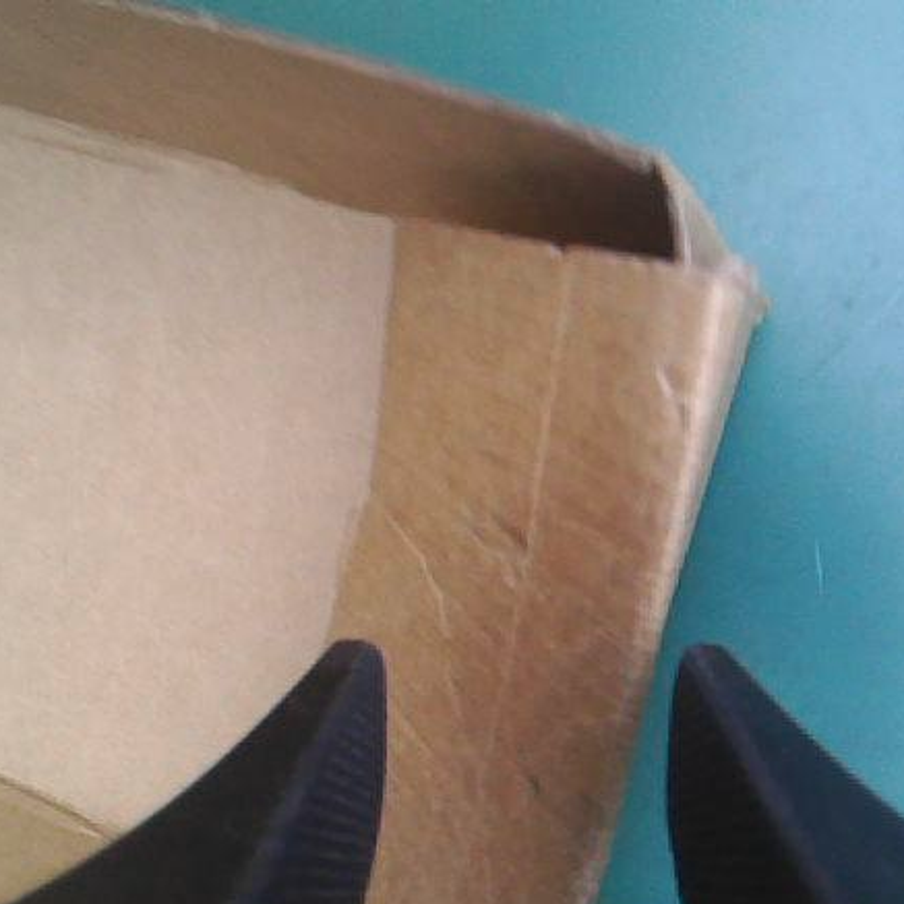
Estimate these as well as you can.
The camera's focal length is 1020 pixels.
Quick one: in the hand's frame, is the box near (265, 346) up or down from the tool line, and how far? 10 millimetres up.
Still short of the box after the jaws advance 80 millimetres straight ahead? Yes.
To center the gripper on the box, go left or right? Left.
